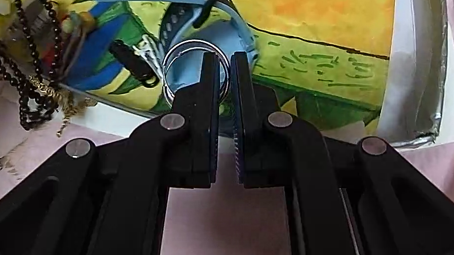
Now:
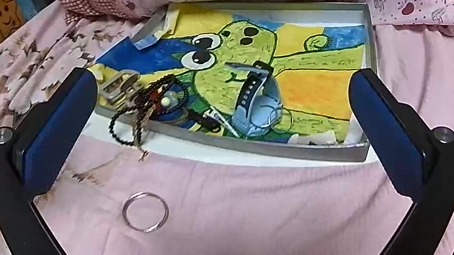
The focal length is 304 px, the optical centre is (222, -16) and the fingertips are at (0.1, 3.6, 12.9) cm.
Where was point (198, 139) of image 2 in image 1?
[118, 106]
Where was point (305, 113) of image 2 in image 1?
[304, 42]
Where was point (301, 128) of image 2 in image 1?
[298, 77]
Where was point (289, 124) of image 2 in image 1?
[278, 66]
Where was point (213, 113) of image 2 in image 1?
[147, 46]
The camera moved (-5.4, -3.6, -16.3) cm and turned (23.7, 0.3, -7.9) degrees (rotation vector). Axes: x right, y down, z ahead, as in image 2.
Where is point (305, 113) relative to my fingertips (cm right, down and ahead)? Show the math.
In image 1: (304, 42)
Lens distortion: too large to triangulate
Depth by eye ≈ 30.9 cm
Right of the camera ≈ 9.2 cm
Down from the camera ≈ 14.5 cm
From the fingertips = (right, down, depth) - fingertips = (9.2, 14.5, 30.9) - (0.1, 3.6, 12.9) = (9.1, 10.9, 18.0) cm
Between the fingers? no
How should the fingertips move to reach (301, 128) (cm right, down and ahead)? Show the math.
In image 1: (298, 77)
Lens distortion: too large to triangulate
Depth by eye ≈ 29.0 cm
Right of the camera ≈ 8.4 cm
Down from the camera ≈ 15.4 cm
From the fingertips = (right, down, depth) - fingertips = (8.4, 15.4, 29.0) - (0.1, 3.6, 12.9) = (8.3, 11.8, 16.1) cm
Between the fingers? no
